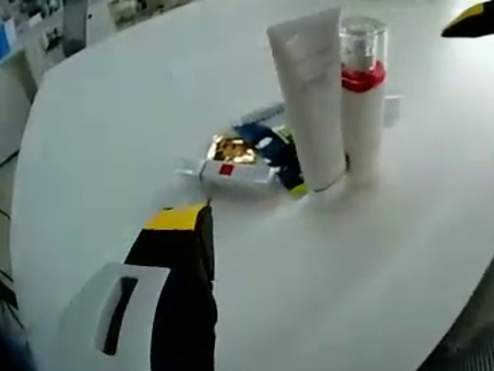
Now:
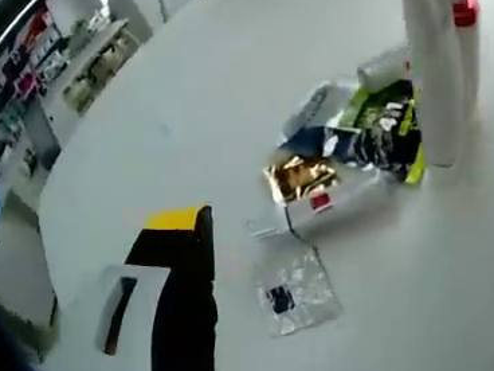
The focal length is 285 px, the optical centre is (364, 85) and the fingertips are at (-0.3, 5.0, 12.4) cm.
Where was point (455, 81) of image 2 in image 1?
[328, 132]
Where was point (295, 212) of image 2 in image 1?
[209, 167]
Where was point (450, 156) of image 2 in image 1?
[318, 185]
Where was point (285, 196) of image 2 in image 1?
[215, 158]
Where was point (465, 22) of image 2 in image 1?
[360, 88]
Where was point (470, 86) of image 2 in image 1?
[356, 144]
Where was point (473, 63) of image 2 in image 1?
[362, 125]
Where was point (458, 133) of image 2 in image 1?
[328, 173]
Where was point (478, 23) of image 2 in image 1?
[376, 92]
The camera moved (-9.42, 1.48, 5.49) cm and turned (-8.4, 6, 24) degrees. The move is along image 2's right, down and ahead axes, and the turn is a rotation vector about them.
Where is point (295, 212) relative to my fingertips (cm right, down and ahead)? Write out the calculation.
Match in image 1: (209, 167)
Lens distortion: too large to triangulate
Estimated depth ≈ 20.2 cm
Right of the camera ≈ -5.3 cm
Down from the camera ≈ 9.9 cm
Offset = (right, down, depth) − fingertips = (-5.3, 9.9, 20.2) − (-0.3, 5.0, 12.4) = (-5.0, 4.9, 7.8) cm
Between the fingers? no
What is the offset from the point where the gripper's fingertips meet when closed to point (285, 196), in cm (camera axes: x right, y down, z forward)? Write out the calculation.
Match in image 1: (215, 158)
Lens distortion: too large to triangulate
Estimated depth ≈ 24.1 cm
Right of the camera ≈ -7.3 cm
Down from the camera ≈ 10.2 cm
Offset = (right, down, depth) − fingertips = (-7.3, 10.2, 24.1) − (-0.3, 5.0, 12.4) = (-7.0, 5.2, 11.7) cm
Between the fingers? no
